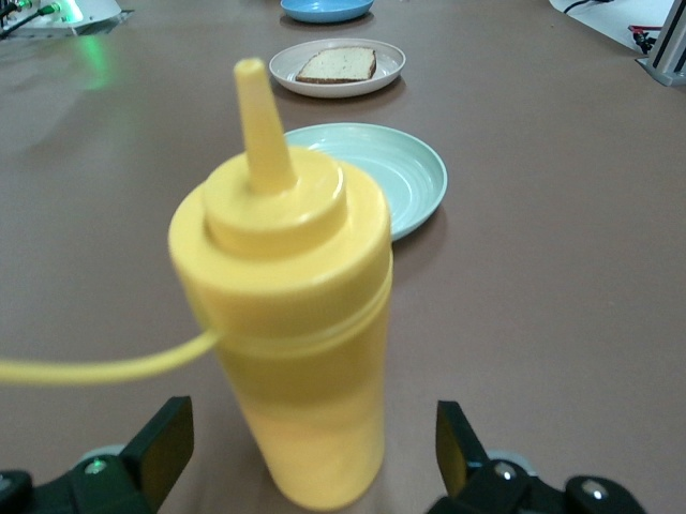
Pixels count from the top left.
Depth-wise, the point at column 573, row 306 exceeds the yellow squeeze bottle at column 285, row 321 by 19.0 cm.
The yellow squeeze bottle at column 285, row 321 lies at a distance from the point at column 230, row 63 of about 69.7 cm.
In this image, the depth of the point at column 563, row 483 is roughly 20.8 cm.
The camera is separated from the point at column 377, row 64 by 61.8 cm.
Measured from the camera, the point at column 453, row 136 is 47.3 cm away.
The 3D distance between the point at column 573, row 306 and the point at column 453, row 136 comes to 25.5 cm.
